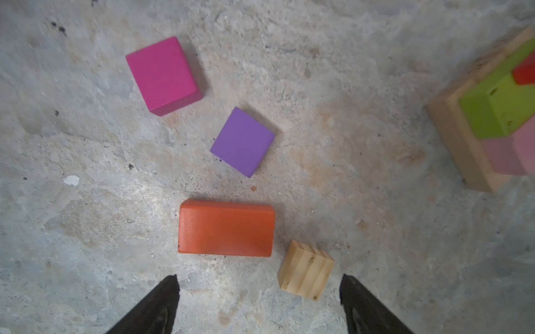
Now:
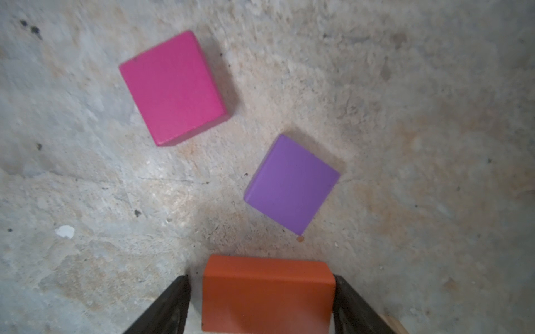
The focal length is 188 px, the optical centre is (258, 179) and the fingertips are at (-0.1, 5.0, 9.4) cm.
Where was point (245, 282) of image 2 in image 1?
[210, 211]
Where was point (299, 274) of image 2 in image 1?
[250, 208]
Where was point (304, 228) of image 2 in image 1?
[253, 172]
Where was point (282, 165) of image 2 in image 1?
[235, 127]
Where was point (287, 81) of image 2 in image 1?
[242, 75]
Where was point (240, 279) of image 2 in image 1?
[207, 209]
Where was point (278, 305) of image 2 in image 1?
[234, 229]
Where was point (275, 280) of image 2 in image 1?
[232, 210]
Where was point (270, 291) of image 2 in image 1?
[228, 218]
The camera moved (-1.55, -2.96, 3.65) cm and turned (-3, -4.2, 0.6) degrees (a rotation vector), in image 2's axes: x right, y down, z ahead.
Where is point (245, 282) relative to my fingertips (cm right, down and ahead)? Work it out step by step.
Same point in image 1: (210, 211)
Lens distortion: small
Without the rotation = (210, 211) rotated by (3, 4.2, -0.6) degrees = (225, 201)
Shift in y = 201 - 282 = -81 px
Pixels from centre = 201 - 179 = 22 px
Depth = (focal length * move down - pixels from centre * move ahead) / shift = (188 * (-2.96) - 22 * 3.65) / (-81) = (-556.48 - 80.3) / (-81) = -636.78 / (-81) = 7.9 cm
Right of the camera ~ -0.5 cm
Down from the camera ~ 4.0 cm
From the fingertips = (right, down, depth) - fingertips = (-0.5, 4.0, 7.9) - (-0.1, 5.0, 9.4) = (-0.4, -1.0, -1.5) cm
Between the fingers? maybe
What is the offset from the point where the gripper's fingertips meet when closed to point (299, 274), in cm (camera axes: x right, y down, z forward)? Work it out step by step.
Same point in image 1: (250, 208)
Lens distortion: small
Without the rotation = (250, 208) rotated by (3, 4.2, -0.6) degrees = (264, 198)
Shift in y = 198 - 274 = -76 px
Pixels from centre = 198 - 179 = 19 px
Depth = (focal length * move down - pixels from centre * move ahead) / shift = (188 * (-2.96) - 19 * 3.65) / (-76) = (-556.48 - 69.35) / (-76) = -625.83 / (-76) = 8.2 cm
Right of the camera ~ 1.8 cm
Down from the camera ~ 3.9 cm
From the fingertips = (right, down, depth) - fingertips = (1.8, 3.9, 8.2) - (-0.1, 5.0, 9.4) = (1.9, -1.1, -1.2) cm
Between the fingers? maybe
